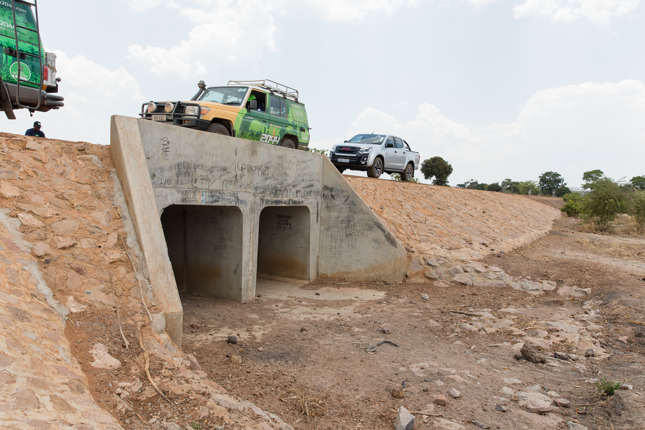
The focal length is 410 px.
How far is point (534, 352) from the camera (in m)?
5.766
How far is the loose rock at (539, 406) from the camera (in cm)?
439.8
